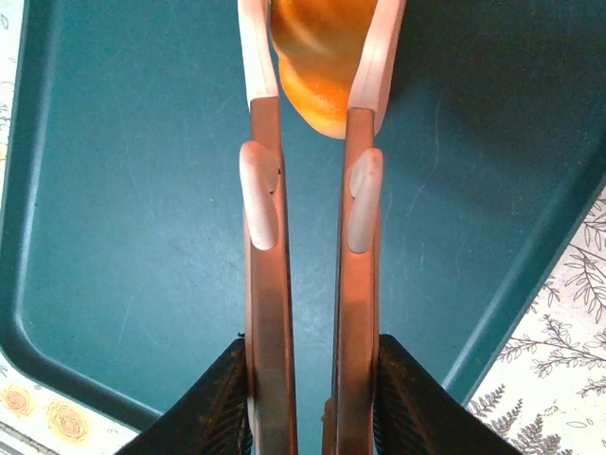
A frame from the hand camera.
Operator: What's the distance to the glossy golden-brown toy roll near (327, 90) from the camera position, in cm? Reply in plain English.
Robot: 12.5 cm or so.
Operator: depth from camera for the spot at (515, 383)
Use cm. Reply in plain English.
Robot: Close to 19.0 cm.
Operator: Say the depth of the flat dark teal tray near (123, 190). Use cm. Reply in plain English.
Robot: The camera is 19.7 cm from the flat dark teal tray near (123, 190).
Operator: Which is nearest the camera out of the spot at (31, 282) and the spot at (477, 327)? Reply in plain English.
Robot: It's the spot at (477, 327).
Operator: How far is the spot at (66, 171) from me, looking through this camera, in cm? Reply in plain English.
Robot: The spot at (66, 171) sits about 20.1 cm away.
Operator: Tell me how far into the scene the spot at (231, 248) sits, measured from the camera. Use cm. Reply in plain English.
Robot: Approximately 19.3 cm.
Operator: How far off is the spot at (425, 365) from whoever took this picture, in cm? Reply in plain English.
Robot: Depth: 19.2 cm.
